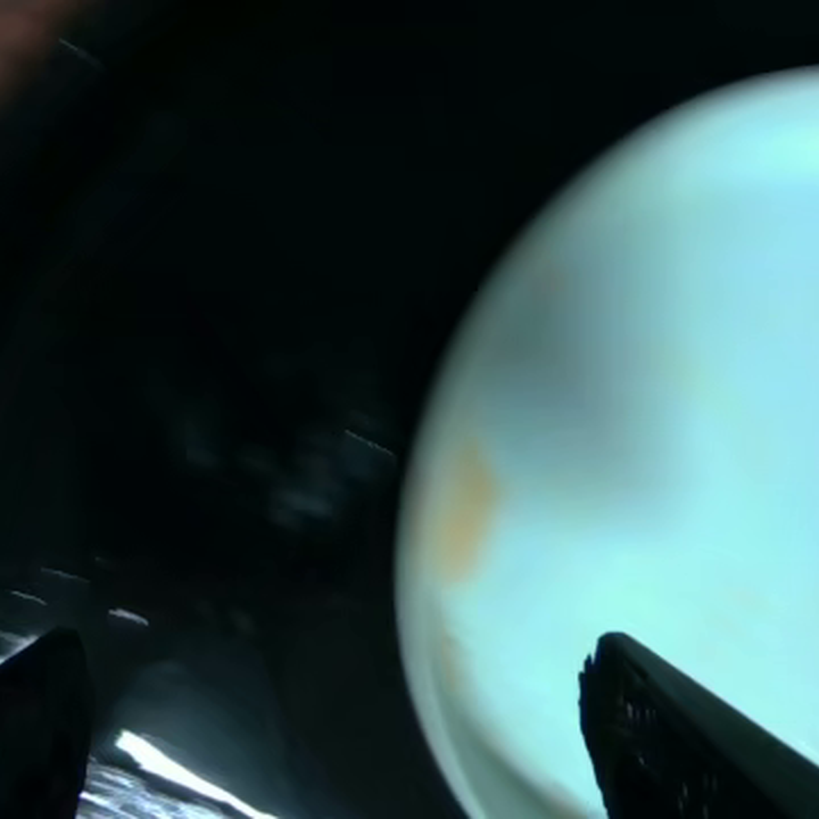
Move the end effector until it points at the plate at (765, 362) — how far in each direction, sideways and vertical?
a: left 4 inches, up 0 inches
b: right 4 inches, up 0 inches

b: right 4 inches, up 0 inches

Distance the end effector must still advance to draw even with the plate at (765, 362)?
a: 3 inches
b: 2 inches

a: 3 inches

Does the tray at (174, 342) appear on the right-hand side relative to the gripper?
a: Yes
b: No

b: No

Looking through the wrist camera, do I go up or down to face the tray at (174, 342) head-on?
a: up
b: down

a: up

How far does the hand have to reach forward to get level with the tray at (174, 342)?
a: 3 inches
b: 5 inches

a: 3 inches

